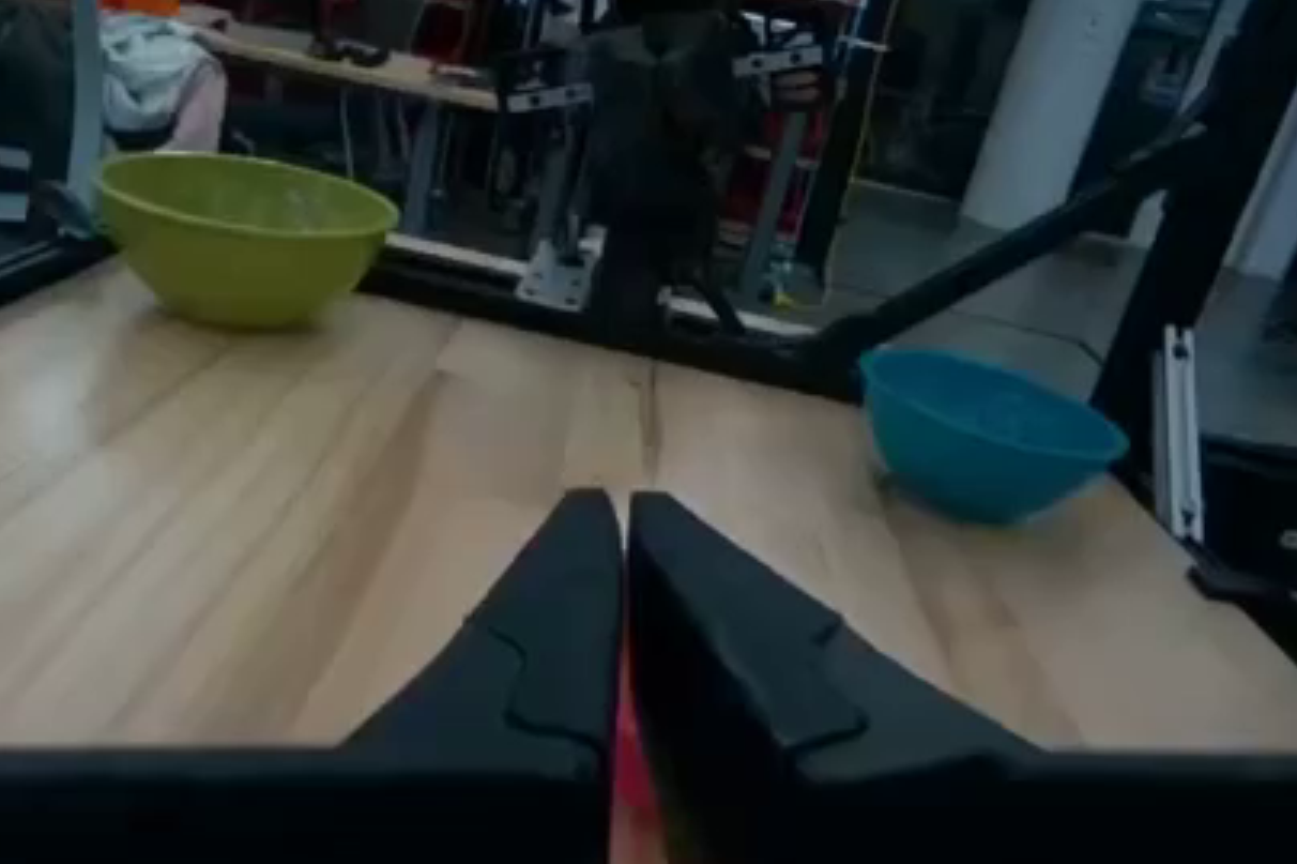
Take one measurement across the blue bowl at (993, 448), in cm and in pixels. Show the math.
Real size ≈ 12.8 cm
Edges: (867, 405), (1089, 480)
Size in pixels = √((1089 − 867)² + (480 − 405)²) = 234 px
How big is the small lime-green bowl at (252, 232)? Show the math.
Real size ≈ 16.1 cm
Edges: (104, 223), (371, 261)
Size in pixels = √((371 − 104)² + (261 − 223)²) = 270 px
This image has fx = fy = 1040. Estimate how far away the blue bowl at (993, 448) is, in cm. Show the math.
Distance from the camera = focal length × real size ÷ size in pixels = 1040 × 12.8 ÷ 234 = 56.9 cm
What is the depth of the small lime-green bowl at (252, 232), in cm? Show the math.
Distance from the camera = focal length × real size ÷ size in pixels = 1040 × 16.1 ÷ 270 = 62.0 cm
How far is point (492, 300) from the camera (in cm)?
78.4
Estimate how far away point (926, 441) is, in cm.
59.8
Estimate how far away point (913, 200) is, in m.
5.019
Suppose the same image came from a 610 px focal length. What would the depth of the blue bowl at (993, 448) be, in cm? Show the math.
Distance from the camera = focal length × real size ÷ size in pixels = 610 × 12.8 ÷ 234 = 33.4 cm
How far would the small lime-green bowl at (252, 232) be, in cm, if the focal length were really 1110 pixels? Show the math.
Distance from the camera = focal length × real size ÷ size in pixels = 1110 × 16.1 ÷ 270 = 66.2 cm
